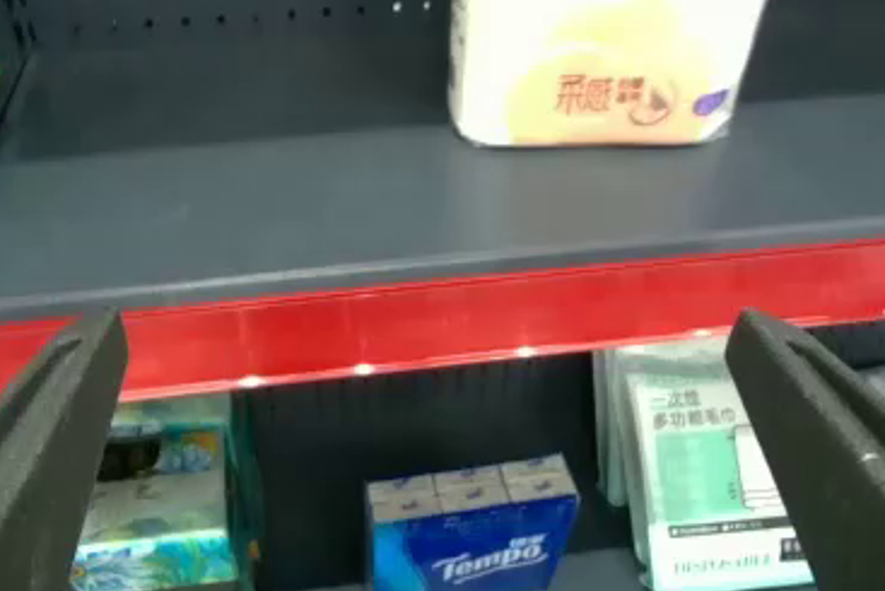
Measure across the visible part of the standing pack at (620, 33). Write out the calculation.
True size ≈ 15.1 cm
Endpoints: (452, 33), (755, 33)
Size in pixels = 755 - 452 = 303 px
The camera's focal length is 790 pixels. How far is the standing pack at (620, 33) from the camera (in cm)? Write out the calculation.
Depth = focal length · true size / size in pixels = 790 · 15.1 / 303 = 39.4 cm
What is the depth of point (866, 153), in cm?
40.9
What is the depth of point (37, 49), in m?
0.55
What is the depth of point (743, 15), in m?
0.38
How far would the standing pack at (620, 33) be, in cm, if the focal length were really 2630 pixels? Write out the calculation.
Depth = focal length · true size / size in pixels = 2630 · 15.1 / 303 = 131.1 cm
